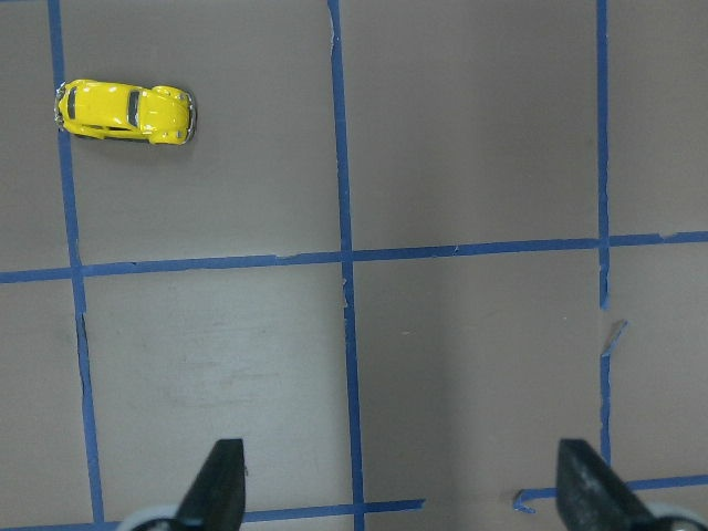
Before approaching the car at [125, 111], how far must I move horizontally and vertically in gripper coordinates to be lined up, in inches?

left by 8.1; up by 6.2

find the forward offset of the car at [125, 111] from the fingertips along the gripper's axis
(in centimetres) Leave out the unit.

28.3

